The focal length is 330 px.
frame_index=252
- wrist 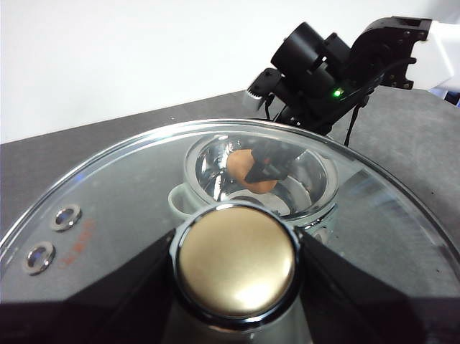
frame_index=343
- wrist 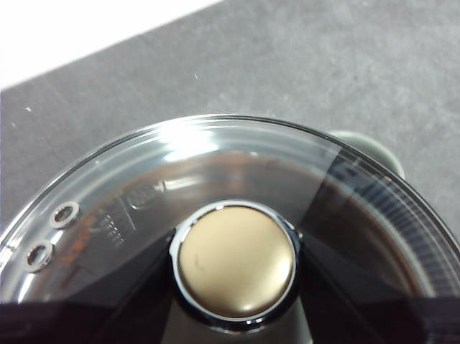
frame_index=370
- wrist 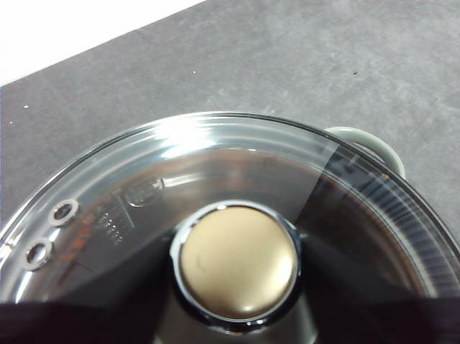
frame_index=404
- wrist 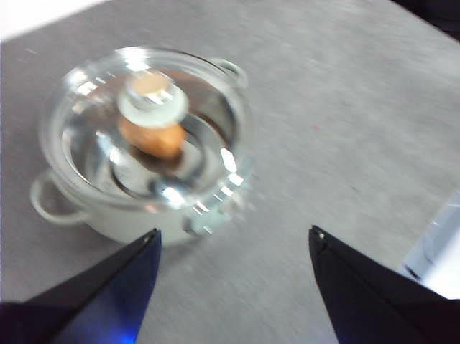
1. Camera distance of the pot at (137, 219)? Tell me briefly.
365mm or so.
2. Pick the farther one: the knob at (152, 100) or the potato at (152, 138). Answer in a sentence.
The potato sits farther back.
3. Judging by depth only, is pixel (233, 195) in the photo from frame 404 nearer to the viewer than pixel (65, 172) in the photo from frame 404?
no
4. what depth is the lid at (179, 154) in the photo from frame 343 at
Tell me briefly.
Somewhere near 188mm.
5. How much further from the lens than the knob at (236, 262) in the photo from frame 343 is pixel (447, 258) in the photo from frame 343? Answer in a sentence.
I'd say 43mm.
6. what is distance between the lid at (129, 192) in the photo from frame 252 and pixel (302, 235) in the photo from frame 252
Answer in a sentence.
It comes to 108mm.
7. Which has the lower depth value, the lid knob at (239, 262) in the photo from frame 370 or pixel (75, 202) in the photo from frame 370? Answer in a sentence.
That would be the lid knob at (239, 262) in the photo from frame 370.
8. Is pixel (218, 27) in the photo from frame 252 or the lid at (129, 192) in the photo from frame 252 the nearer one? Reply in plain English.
Going with the lid at (129, 192) in the photo from frame 252.
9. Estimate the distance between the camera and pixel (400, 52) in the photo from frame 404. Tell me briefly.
Roughly 715mm from the viewpoint.
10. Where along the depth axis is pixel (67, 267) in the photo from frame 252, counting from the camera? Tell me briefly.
About 158mm from the camera.
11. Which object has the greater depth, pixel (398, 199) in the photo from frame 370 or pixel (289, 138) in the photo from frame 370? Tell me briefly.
Looks like pixel (289, 138) in the photo from frame 370.
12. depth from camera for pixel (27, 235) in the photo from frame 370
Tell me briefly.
Close to 155mm.
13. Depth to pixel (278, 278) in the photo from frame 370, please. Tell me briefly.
Approximately 98mm.
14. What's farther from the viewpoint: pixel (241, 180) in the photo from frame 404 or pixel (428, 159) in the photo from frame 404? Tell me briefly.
Looks like pixel (428, 159) in the photo from frame 404.
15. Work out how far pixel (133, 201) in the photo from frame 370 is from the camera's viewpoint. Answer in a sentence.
That's 174mm.
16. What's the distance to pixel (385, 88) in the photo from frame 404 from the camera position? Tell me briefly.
655mm from the camera.
